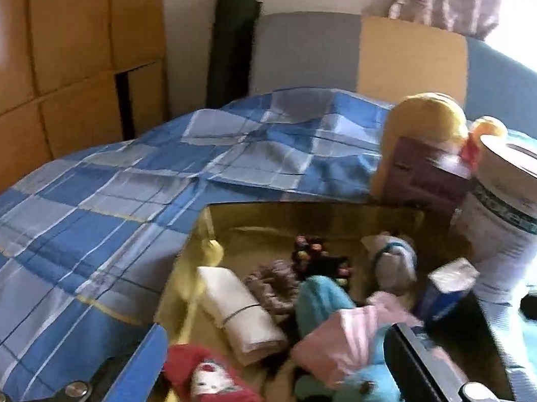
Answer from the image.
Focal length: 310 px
**Viewing this photo the right way up, on which side of the red cartoon sock near (211,396) does the yellow plush appear: left or right?**
Right.

**Which side of the red cartoon sock near (211,396) is the inner side, facing the yellow plush, in the image, left or right?**
Right.

**If the red cartoon sock near (211,396) were put where the yellow plush is and the yellow plush where the red cartoon sock near (211,396) is, would the yellow plush be moving toward the camera?**
Yes.

**Which side edge of the image is the purple box near (424,178) not close to, left or right?**
Left.

